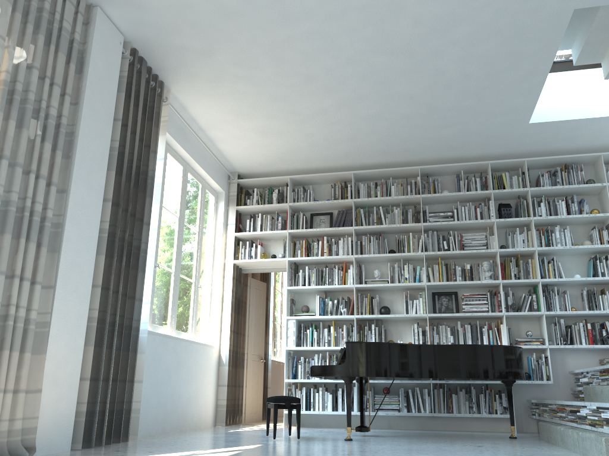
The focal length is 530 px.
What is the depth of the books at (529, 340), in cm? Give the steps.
Edges: (515, 340), (543, 339)
Actual size: about 31.8 cm
Apparent size = sqrt((543 - 515)^2 + (340 - 339)^2) = 28 px
Distance = focal length * actual size / apparent size = 530 * 31.8 / 28 = 601.9 cm
